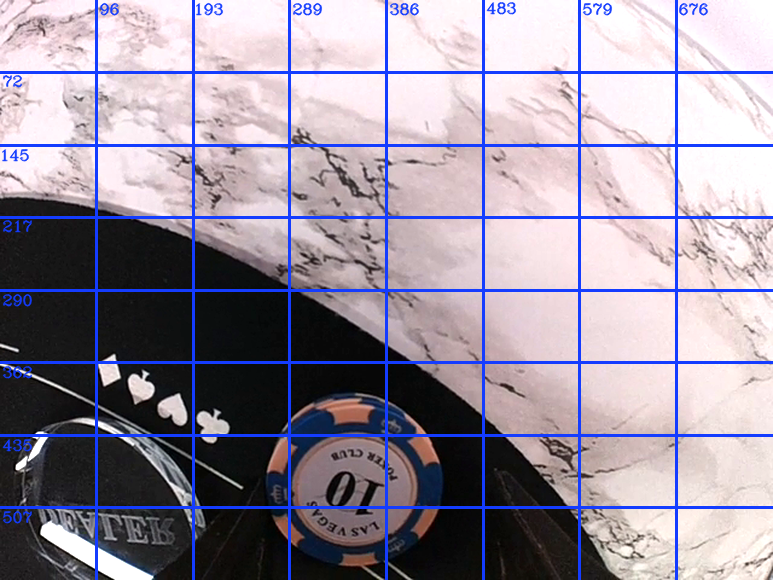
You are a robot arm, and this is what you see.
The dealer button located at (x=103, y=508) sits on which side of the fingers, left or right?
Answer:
Left
